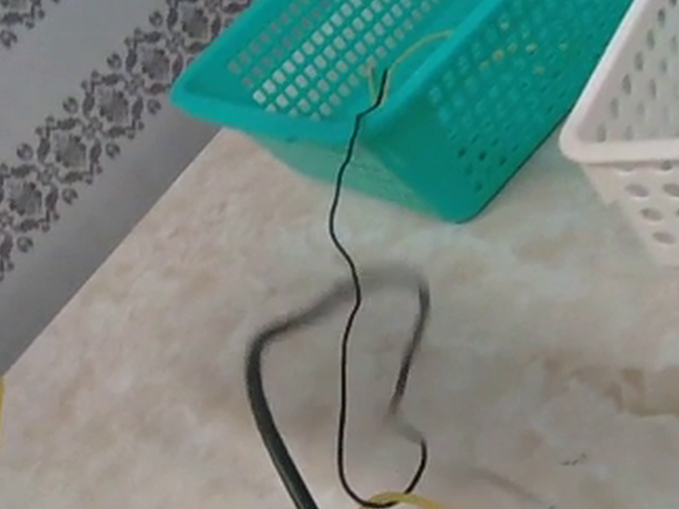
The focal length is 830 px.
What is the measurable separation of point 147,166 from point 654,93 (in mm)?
540

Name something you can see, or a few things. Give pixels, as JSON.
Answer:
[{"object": "black cable", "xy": [290, 474]}]

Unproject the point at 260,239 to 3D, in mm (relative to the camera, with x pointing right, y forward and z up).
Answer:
(-55, 579, 10)

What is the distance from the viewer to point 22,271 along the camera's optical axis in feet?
2.401

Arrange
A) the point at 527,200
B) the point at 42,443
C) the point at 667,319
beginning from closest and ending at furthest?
the point at 667,319
the point at 527,200
the point at 42,443

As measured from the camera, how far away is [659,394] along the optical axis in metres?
0.320

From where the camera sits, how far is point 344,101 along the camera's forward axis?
2.048 feet

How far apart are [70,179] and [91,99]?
0.076 metres

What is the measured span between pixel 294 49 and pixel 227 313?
20.3 centimetres

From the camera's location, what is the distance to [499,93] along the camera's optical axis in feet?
1.391

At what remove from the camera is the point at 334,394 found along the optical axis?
0.425 m

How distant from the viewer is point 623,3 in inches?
18.05

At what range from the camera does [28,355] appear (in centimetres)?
66.5

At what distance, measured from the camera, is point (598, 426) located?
0.326 metres

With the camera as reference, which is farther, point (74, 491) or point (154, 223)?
point (154, 223)

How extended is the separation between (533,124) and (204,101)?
20.2 centimetres

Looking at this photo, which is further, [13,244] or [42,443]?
[13,244]

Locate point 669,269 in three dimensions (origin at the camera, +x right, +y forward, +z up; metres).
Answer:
(0.143, 0.360, -0.006)
